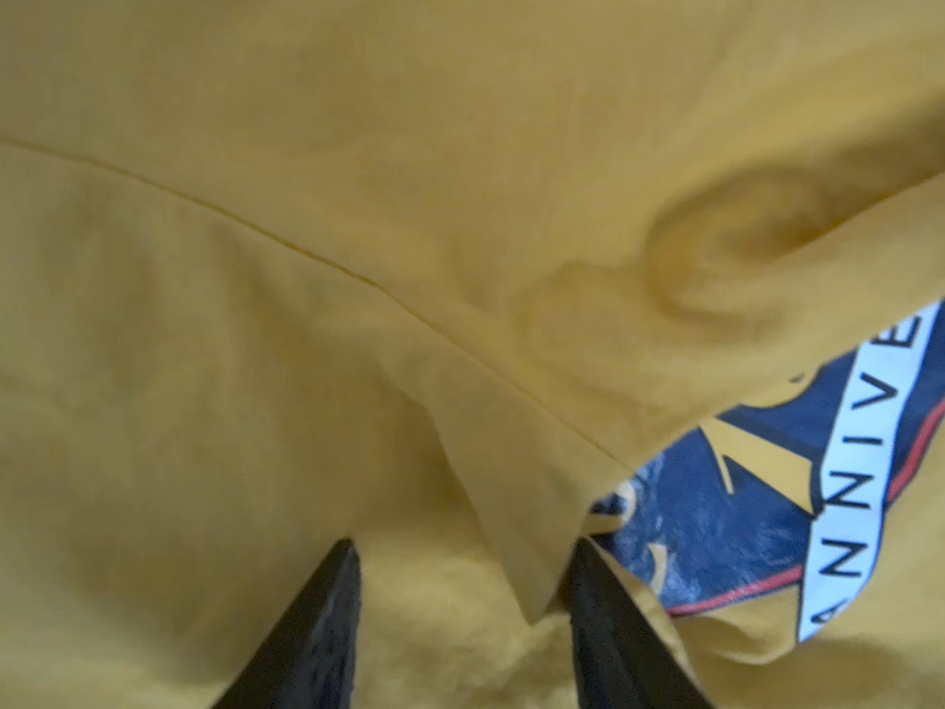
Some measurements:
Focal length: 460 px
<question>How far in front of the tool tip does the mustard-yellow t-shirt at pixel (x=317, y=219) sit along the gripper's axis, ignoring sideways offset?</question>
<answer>0.021 meters</answer>
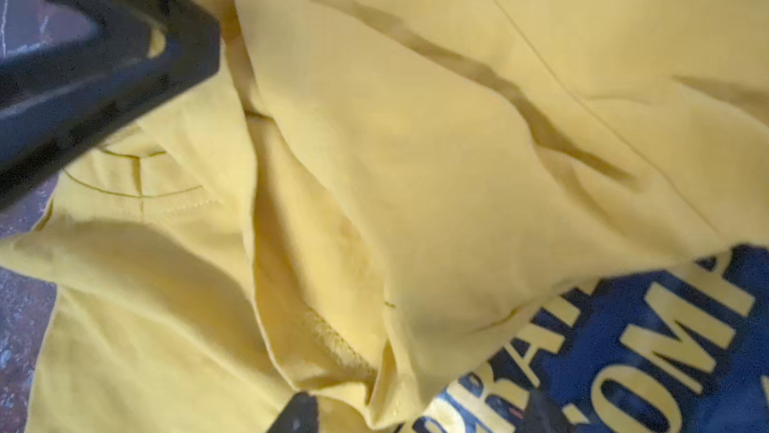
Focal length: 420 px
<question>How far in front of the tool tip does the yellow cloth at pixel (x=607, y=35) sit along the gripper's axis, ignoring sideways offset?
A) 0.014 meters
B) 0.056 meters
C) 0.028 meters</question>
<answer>B</answer>
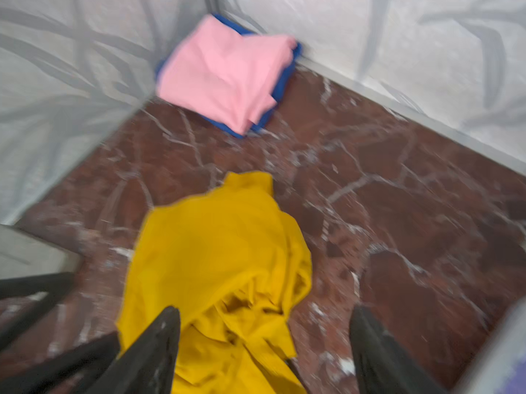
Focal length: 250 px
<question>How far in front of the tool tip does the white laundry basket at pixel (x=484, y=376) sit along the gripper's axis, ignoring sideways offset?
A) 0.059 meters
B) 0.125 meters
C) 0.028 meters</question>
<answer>A</answer>
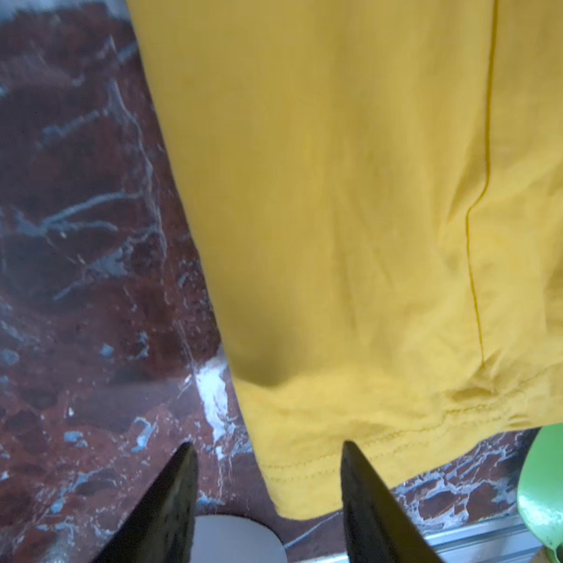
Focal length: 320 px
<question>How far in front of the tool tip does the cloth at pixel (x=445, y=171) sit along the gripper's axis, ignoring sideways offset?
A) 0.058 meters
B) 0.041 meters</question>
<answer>B</answer>
